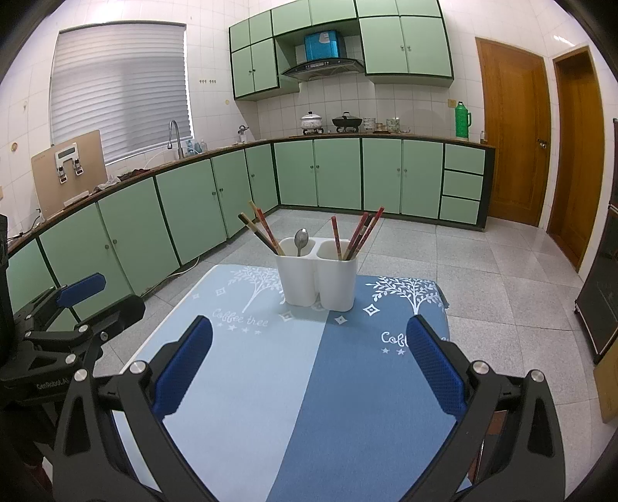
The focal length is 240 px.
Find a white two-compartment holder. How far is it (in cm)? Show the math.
Pixel: (316, 272)
Opposite edges: (278, 269), (355, 277)
Apparent span = sqrt((355 - 278)^2 + (277 - 269)^2) = 77 px
Physical span: about 14.1 cm
Depth = focal length * physical span / apparent span = 240 * 14.1 / 77 = 43.9 cm
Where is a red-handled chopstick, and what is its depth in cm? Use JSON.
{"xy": [357, 234], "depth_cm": 35.0}
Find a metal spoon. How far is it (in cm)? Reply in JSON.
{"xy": [301, 238], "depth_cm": 46.6}
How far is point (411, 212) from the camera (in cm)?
200.7
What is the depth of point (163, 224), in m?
1.378
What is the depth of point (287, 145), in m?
2.216
